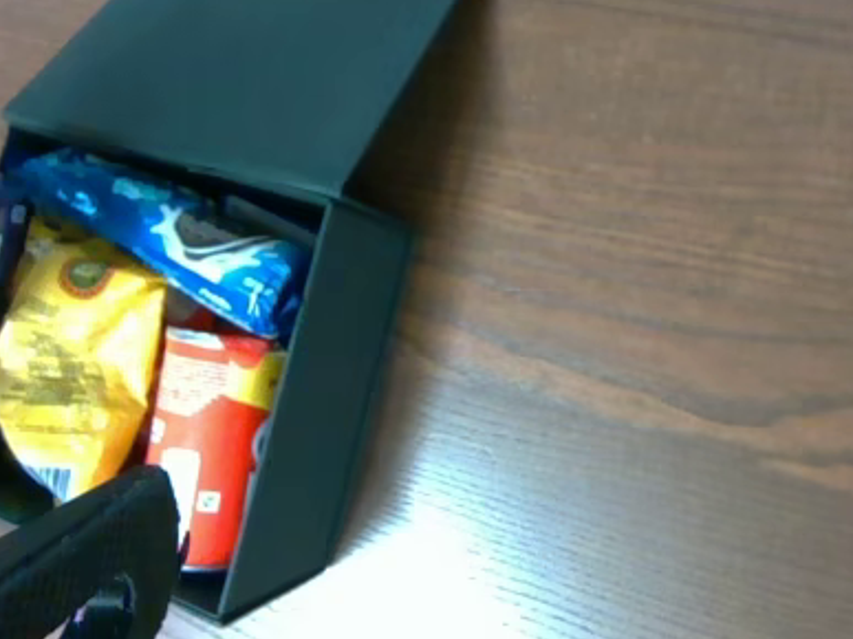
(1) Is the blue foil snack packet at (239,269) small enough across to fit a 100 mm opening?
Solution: Yes.
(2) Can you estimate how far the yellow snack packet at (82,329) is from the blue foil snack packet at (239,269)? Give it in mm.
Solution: ~94 mm
